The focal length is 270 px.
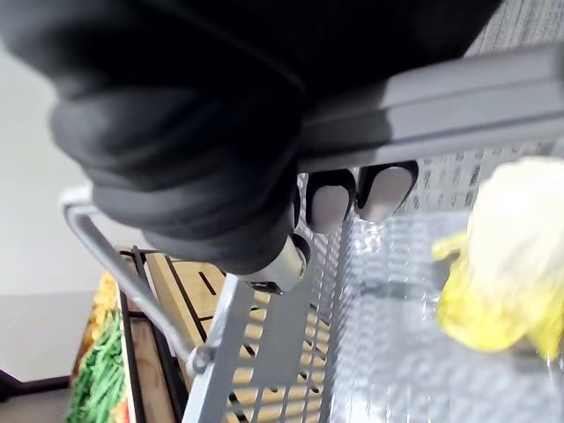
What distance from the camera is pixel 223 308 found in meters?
0.180

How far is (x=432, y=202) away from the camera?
29.6 centimetres

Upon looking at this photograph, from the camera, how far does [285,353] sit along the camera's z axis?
0.229m

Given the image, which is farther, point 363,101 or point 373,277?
point 373,277

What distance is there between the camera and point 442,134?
0.061 m

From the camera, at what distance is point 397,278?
299 mm

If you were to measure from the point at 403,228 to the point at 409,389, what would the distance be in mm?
165

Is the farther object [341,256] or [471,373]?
[341,256]

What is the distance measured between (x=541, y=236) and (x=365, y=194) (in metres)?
0.177

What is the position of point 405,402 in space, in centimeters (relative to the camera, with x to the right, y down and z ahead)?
(11.9, 16.4, 24.1)

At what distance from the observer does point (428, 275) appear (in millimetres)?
285

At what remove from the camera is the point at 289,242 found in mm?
92

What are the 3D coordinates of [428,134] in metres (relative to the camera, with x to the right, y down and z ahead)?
(0.036, -0.020, 0.061)

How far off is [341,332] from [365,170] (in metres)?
0.254

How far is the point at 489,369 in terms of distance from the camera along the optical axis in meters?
0.224

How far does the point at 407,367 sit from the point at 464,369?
1.87 inches
